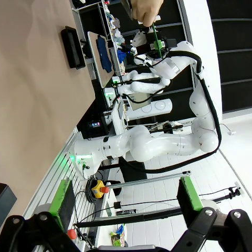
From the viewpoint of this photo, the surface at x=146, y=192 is three hundred thirty-four centimetres away.
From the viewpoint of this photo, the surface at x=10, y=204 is twenty-two centimetres away.
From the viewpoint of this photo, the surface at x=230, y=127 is four hundred forty-seven centimetres away.
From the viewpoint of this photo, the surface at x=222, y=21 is three hundred ninety-eight centimetres away.
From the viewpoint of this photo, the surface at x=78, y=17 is three hundred seventy centimetres away.
